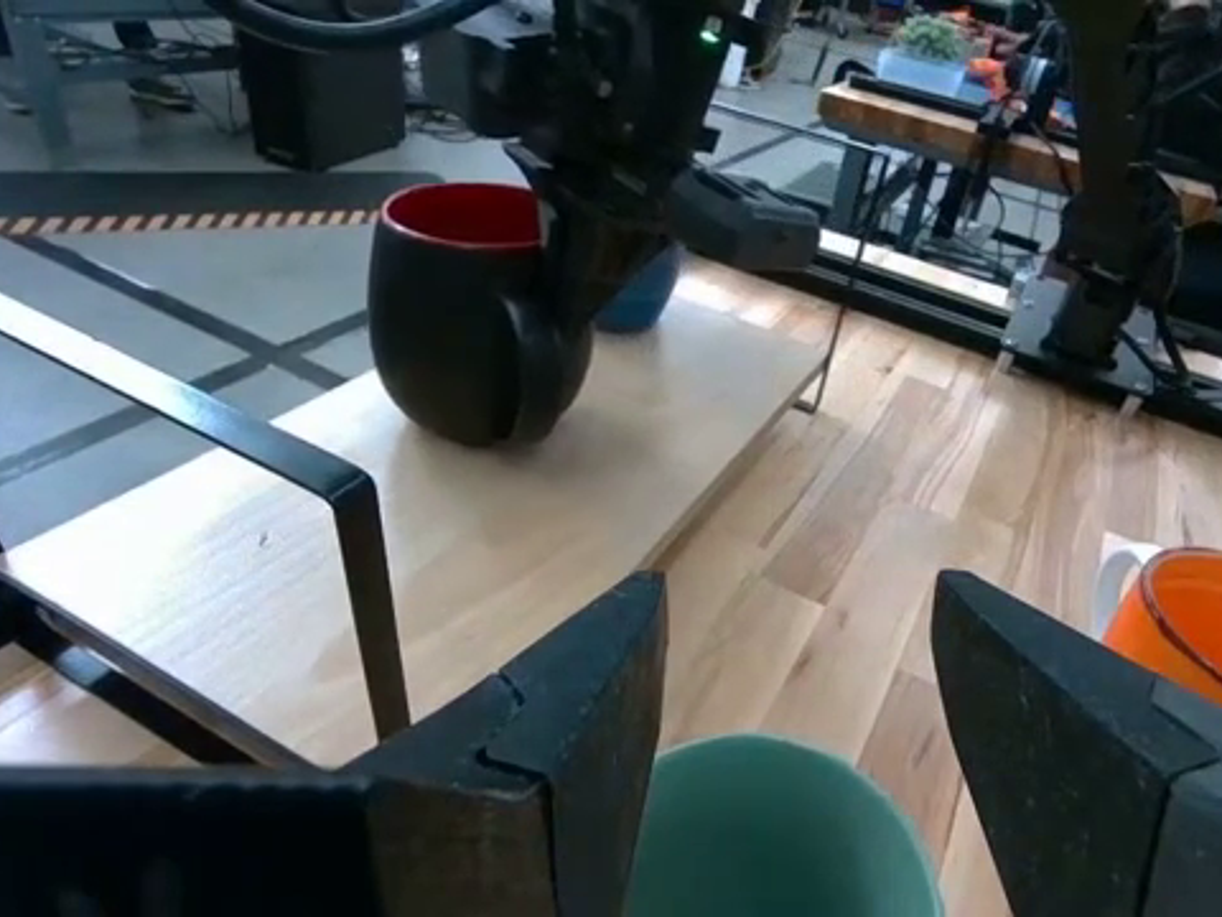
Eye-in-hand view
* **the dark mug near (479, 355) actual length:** 13 cm
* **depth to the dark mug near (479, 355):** 36 cm
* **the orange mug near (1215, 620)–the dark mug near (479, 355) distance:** 33 cm
